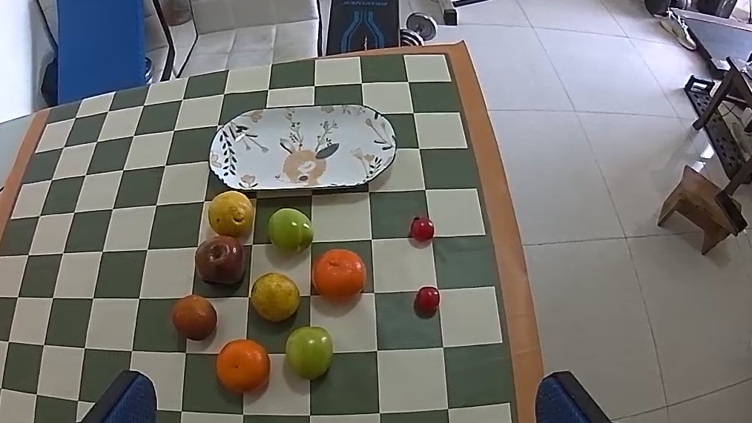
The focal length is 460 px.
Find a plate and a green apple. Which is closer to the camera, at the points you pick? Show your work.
Plate: at (317, 146), depth ≈ 66.3 cm
Green apple: at (309, 343), depth ≈ 48.9 cm
Depths: 48.9 < 66.3
Answer: green apple
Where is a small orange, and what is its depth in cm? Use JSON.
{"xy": [243, 361], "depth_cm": 48.1}
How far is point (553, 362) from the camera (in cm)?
118.6
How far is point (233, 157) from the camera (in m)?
0.661
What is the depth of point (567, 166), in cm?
150.4
